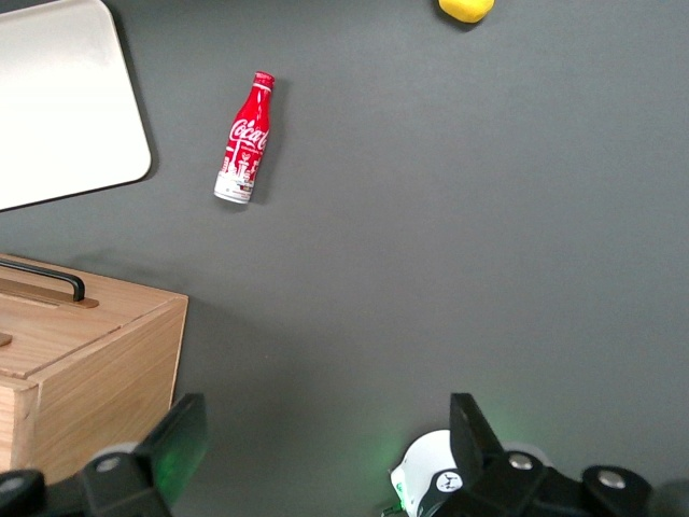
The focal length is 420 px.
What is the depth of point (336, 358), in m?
0.688
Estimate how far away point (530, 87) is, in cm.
61.5
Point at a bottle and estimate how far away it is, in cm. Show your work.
Location: (248, 139)
Endpoints: (230, 200), (265, 73)
Size in pixels = √((265 − 230)² + (200 − 73)²) = 132 px
Real size ≈ 18.9 cm
Depth = focal length × real size / size in pixels = 420 × 18.9 / 132 = 60.1 cm
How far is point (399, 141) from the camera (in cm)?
63.3
